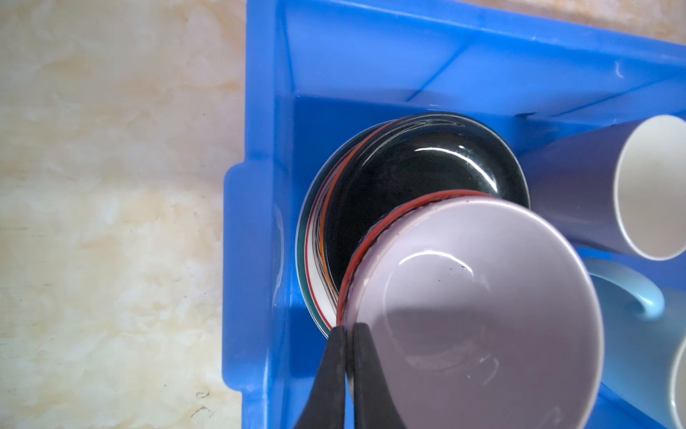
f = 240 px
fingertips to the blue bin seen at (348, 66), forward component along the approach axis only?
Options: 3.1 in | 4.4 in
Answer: 4.4 in
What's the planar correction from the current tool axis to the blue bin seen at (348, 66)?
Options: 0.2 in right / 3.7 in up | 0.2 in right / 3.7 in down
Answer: 0.2 in right / 3.7 in up
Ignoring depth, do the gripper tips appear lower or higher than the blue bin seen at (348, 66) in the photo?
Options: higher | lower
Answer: lower
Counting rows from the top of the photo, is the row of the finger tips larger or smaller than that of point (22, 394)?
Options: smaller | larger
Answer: smaller
